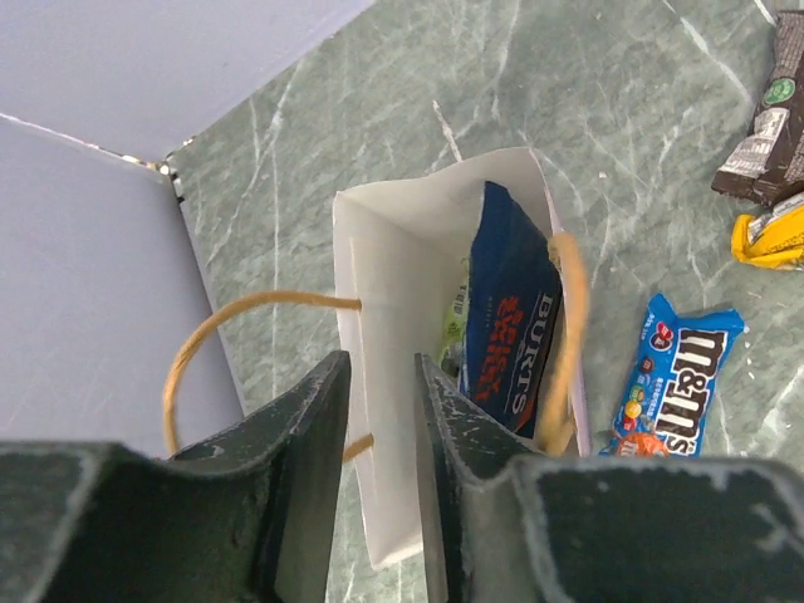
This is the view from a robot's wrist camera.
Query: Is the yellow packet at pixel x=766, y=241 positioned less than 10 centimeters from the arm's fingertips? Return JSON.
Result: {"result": false}
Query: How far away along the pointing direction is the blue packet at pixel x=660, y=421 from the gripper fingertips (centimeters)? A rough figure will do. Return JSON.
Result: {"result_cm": 6}
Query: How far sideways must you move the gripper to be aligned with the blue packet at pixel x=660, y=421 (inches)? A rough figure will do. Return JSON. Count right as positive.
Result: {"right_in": 6}
